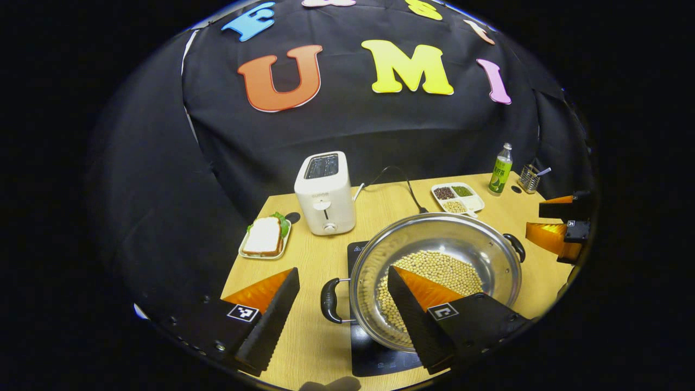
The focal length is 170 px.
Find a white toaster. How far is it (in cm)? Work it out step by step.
Pixel: (322, 183)
Endpoints: (298, 199), (351, 189)
Apparent size = √((351 - 298)² + (199 - 189)²) = 54 px
True size ≈ 11.2 cm
Distance from the camera = focal length × true size / apparent size = 170 × 11.2 / 54 = 35.3 cm
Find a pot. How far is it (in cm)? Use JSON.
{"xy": [452, 234], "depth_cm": 26.8}
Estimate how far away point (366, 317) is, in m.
0.163
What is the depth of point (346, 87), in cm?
44.9
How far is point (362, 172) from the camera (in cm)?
65.4
